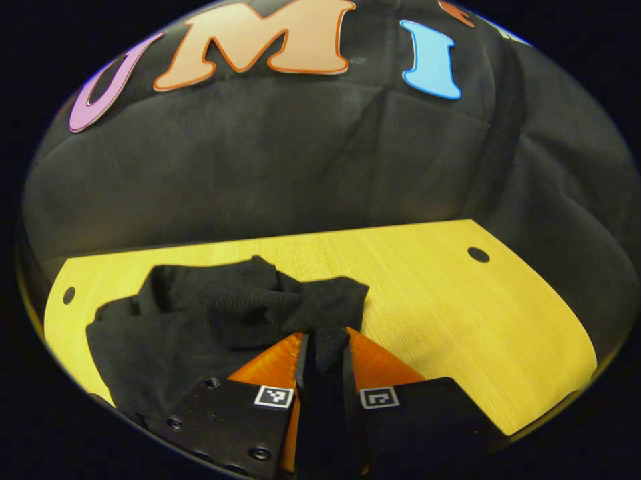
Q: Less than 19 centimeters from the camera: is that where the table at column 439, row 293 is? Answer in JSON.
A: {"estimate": false}
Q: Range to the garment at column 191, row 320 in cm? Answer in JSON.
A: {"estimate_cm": 19.2}
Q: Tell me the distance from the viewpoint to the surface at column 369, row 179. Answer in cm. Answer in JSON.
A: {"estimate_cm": 37.9}
